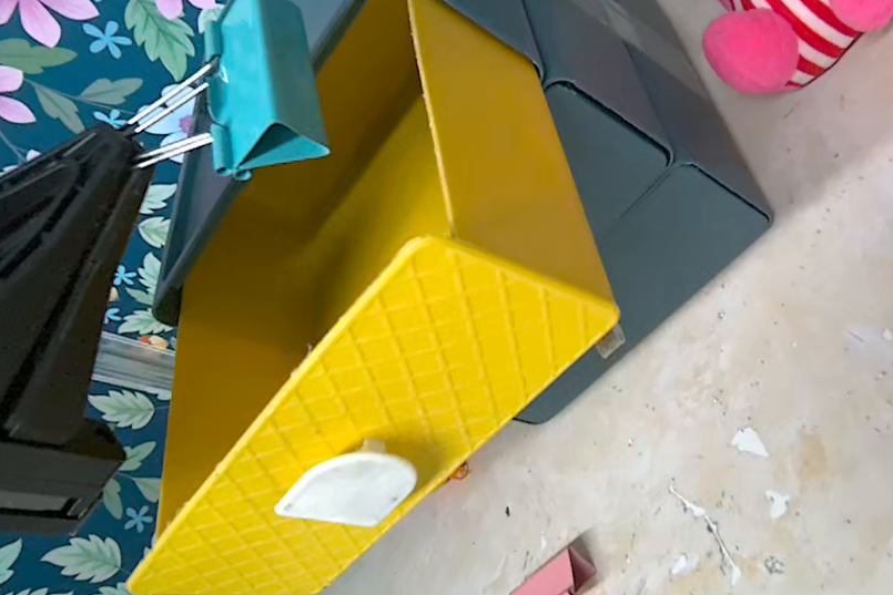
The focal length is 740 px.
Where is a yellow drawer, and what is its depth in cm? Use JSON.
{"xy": [401, 291], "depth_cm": 17.9}
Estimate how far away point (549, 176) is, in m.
0.226
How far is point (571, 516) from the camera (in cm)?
40.1
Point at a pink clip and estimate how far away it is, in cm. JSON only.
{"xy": [556, 582], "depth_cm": 37.4}
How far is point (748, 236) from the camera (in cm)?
35.8
